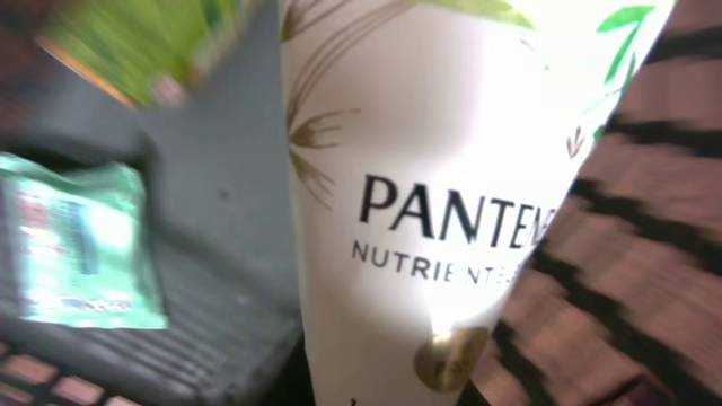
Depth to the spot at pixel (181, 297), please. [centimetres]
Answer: roughly 28.2 cm
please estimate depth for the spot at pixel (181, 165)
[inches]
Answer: roughly 9.9 in
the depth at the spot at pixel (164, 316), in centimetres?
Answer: roughly 28.4 cm
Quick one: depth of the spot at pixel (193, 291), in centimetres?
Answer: roughly 28.2 cm
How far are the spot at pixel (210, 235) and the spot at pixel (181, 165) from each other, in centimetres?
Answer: roughly 5.4 cm
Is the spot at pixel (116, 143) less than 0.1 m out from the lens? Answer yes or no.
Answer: no
